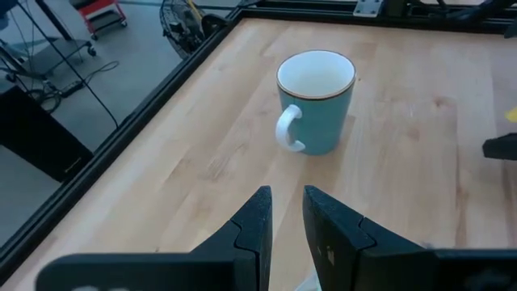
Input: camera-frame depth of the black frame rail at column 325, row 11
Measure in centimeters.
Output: It's roughly 61.3 centimeters from the lens.
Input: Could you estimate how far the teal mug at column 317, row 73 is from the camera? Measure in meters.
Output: It's 0.313 meters away.
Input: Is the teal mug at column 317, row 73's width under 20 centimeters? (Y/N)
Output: Y
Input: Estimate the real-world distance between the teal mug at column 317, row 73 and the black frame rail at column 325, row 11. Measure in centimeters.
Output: I'd say 38.8 centimeters.
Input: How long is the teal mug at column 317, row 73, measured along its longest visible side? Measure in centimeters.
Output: 13.6 centimeters, roughly.
